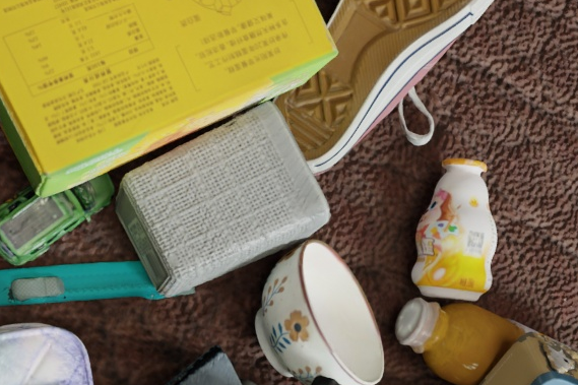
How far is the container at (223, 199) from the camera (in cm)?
63.3
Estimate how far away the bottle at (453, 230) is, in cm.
73.2
